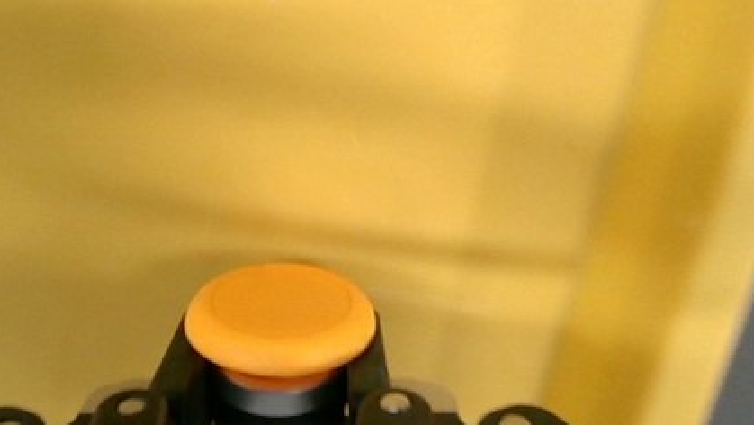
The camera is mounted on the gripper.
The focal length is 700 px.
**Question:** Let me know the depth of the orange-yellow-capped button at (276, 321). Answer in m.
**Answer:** About 0.135 meters.

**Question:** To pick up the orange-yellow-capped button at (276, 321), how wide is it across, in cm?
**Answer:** About 3.8 centimeters.

